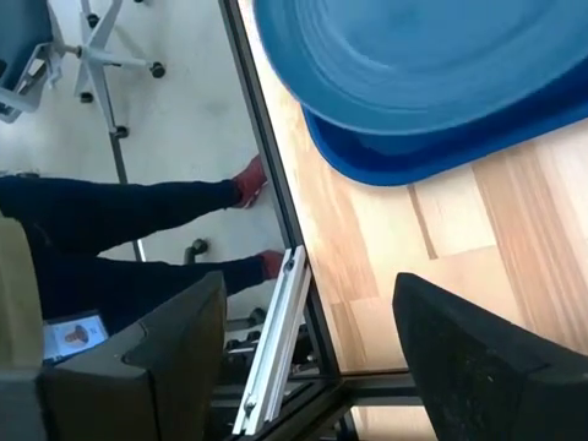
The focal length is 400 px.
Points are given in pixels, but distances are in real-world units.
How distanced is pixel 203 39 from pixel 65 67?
50.42 inches

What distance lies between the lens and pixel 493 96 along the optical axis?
0.789 ft

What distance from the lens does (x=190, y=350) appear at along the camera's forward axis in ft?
0.243

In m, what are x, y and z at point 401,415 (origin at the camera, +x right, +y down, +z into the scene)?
(0.081, 0.148, 0.301)

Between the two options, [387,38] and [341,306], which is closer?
[387,38]

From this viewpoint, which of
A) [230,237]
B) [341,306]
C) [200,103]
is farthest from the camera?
[200,103]

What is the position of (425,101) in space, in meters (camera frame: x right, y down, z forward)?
(0.087, -0.079, 0.268)

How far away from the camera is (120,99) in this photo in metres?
2.136

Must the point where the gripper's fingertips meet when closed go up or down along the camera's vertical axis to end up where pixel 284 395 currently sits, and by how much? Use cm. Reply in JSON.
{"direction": "down", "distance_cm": 12.0}

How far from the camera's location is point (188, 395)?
0.241 ft

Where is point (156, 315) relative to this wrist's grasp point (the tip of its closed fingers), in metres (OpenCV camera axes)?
(-0.034, -0.001, -0.031)

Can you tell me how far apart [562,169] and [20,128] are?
11.657ft

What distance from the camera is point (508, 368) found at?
0.203ft

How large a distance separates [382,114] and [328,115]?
0.126 ft

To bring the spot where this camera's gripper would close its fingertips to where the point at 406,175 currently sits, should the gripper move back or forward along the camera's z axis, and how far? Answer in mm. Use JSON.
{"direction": "forward", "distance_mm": 168}

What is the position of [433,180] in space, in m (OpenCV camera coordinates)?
(0.096, -0.028, 0.281)

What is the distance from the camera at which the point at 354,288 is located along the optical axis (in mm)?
321

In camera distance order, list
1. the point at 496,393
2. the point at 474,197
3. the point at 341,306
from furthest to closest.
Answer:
the point at 341,306 → the point at 474,197 → the point at 496,393

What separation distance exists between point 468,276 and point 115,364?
256 millimetres

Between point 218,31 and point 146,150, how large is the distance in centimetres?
71.2

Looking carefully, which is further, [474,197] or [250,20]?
[250,20]

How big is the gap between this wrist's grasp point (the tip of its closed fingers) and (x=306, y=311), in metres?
0.242

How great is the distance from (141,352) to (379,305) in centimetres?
26.6

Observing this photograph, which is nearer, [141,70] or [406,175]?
[406,175]

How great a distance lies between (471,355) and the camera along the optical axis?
2.80 inches

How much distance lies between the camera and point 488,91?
243mm

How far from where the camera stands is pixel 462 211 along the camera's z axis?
0.271 m
